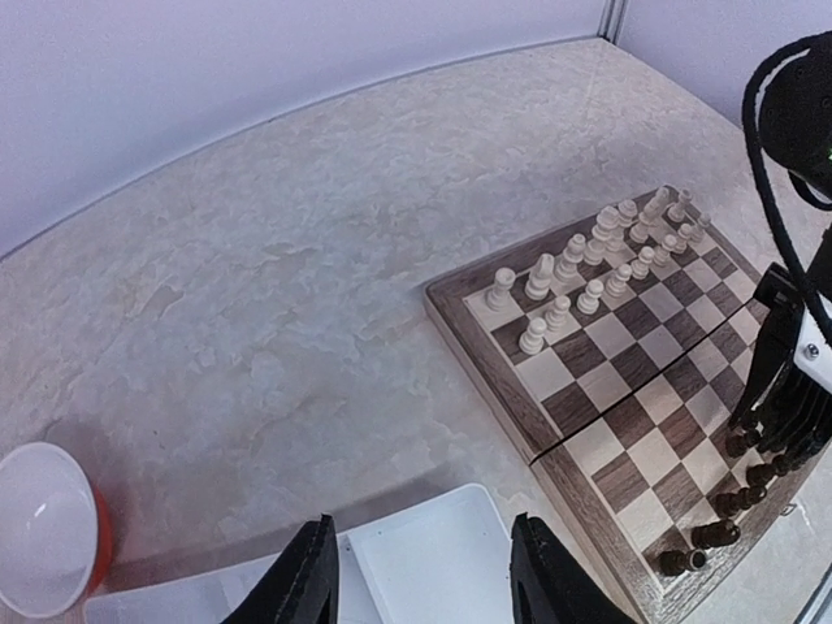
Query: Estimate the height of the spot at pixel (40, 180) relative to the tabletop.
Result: 48 millimeters.
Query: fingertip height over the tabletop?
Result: 186 millimeters.
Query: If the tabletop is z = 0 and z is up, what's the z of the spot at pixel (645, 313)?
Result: 26 millimeters.
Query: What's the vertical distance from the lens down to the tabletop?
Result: 293 millimeters.
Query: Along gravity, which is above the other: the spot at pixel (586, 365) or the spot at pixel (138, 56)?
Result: The spot at pixel (138, 56).
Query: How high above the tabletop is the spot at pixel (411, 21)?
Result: 64 millimeters.
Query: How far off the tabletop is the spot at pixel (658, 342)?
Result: 26 millimeters.
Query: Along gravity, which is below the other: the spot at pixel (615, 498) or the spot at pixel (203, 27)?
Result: The spot at pixel (615, 498).
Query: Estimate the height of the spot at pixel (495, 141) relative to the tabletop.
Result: 0 millimeters.
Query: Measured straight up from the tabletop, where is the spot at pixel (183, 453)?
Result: 0 millimeters.
